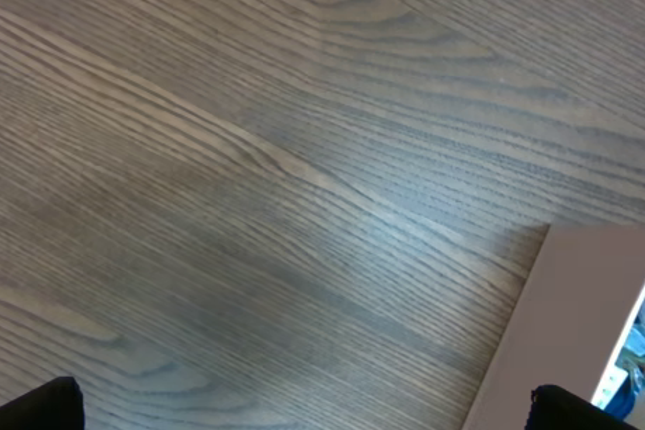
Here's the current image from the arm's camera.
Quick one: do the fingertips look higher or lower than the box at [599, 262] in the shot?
Lower.
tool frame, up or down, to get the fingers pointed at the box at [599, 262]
Down.
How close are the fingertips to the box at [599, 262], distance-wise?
8 inches.
